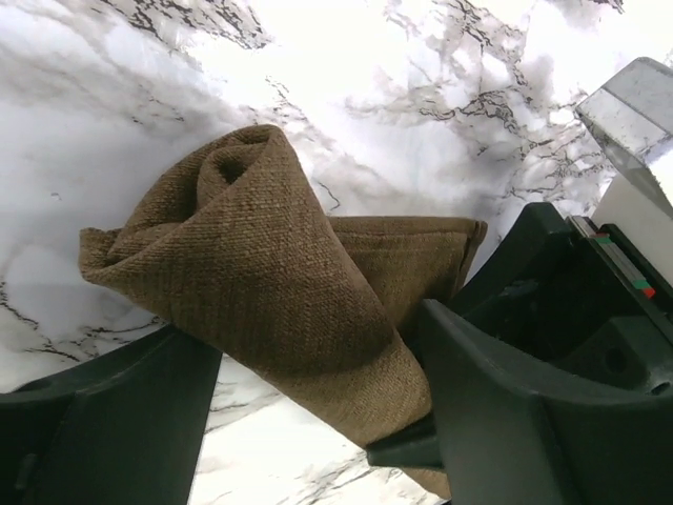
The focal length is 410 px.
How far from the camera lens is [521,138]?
211mm

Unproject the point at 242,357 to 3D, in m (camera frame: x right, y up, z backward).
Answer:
(-0.029, -0.029, -0.121)

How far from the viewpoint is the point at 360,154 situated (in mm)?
159

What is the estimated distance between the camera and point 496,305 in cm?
17.9

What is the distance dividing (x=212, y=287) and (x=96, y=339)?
56mm

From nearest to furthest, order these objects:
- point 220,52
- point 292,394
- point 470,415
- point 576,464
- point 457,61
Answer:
point 576,464, point 470,415, point 220,52, point 292,394, point 457,61

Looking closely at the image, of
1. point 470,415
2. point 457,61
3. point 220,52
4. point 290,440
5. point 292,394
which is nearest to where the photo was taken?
point 470,415

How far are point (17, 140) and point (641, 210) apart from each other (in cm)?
19.4

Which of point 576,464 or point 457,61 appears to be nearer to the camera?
point 576,464

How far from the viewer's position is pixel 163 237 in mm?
99

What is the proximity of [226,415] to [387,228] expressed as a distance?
0.106 meters

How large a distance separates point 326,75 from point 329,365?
3.84 inches

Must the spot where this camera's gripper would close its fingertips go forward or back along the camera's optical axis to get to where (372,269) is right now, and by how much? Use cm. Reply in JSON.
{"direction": "forward", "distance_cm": 3.2}

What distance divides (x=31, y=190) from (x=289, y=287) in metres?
0.072

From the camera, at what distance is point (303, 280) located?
0.383 ft

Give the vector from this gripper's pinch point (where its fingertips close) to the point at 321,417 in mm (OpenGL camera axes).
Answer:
(-1, -43, -10)

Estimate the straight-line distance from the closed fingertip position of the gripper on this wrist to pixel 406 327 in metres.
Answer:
0.072

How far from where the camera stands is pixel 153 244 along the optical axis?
0.324ft

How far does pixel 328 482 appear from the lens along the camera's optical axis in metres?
0.243

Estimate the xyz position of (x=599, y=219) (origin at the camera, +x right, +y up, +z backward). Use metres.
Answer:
(0.107, 0.016, -0.168)

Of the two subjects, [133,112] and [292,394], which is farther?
[292,394]

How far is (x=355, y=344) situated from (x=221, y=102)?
0.286ft

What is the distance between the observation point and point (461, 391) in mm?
102

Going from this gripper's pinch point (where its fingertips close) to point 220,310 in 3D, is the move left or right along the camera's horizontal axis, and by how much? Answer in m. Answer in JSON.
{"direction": "left", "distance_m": 0.025}

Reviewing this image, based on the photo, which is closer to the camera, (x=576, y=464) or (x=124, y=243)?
(x=576, y=464)

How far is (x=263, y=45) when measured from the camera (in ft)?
0.405

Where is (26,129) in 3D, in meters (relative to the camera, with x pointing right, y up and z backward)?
(-0.077, 0.032, -0.101)
